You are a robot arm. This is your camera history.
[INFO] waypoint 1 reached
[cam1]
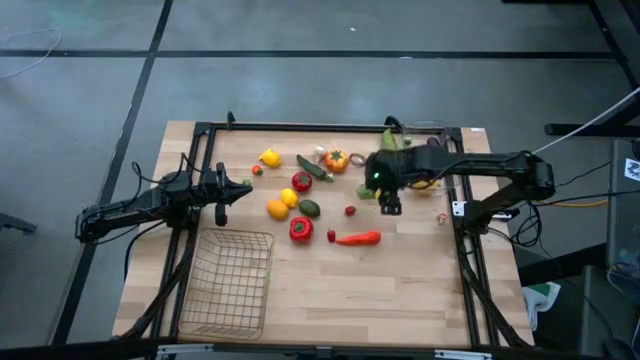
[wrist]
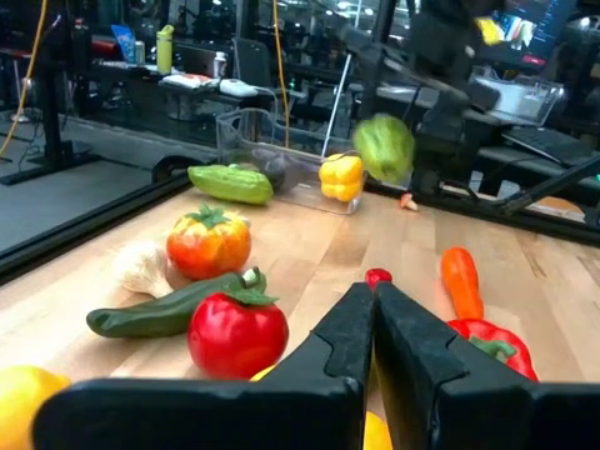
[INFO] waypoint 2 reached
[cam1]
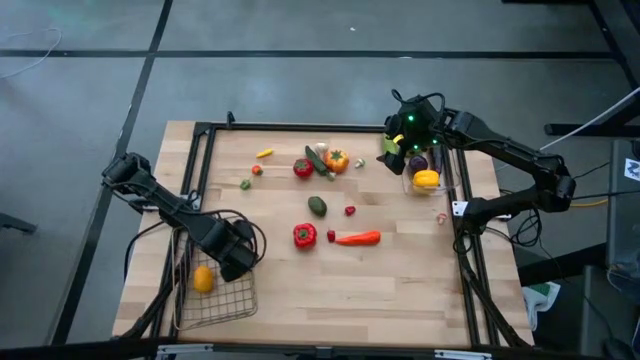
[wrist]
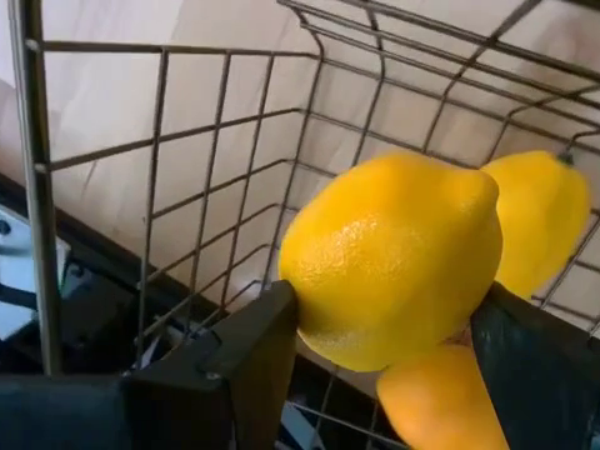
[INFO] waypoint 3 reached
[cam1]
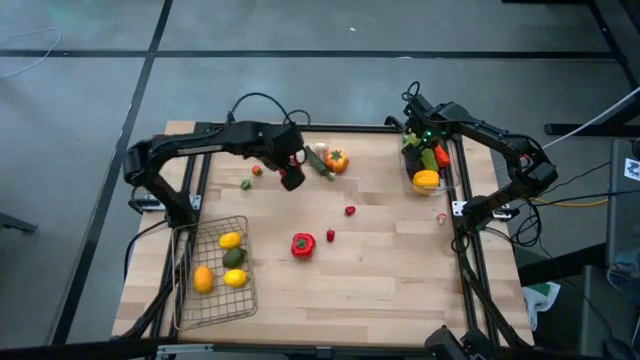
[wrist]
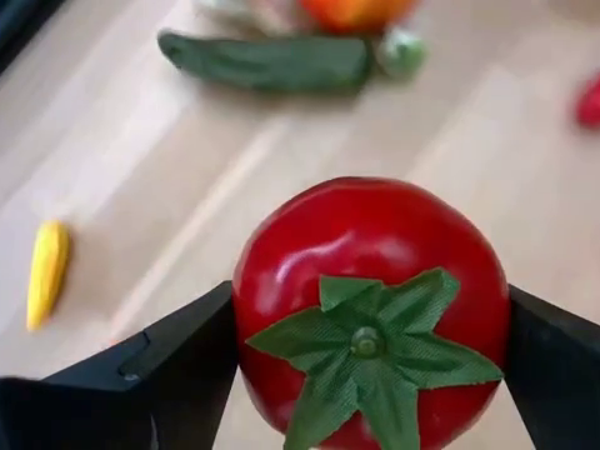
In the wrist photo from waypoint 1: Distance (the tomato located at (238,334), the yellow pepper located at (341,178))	0.38 m
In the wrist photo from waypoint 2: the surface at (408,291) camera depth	0.08 m
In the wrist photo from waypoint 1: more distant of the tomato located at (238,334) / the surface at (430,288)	The surface at (430,288)
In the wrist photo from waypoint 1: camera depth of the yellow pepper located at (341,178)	0.62 m
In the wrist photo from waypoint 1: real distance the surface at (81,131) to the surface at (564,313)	4.06 m
